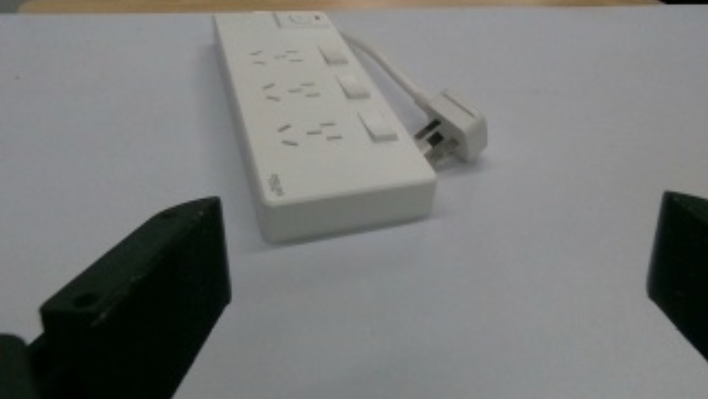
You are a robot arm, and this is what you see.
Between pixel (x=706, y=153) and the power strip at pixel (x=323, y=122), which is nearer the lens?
The power strip at pixel (x=323, y=122).
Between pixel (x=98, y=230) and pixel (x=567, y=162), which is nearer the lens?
Pixel (x=98, y=230).
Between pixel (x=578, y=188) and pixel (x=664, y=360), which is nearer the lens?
Pixel (x=664, y=360).
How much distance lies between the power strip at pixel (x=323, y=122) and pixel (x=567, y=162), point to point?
Approximately 16.2 cm.
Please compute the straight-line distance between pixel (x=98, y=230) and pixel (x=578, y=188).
It's about 26.0 cm.
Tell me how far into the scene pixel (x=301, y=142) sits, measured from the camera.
24.9 cm, roughly.
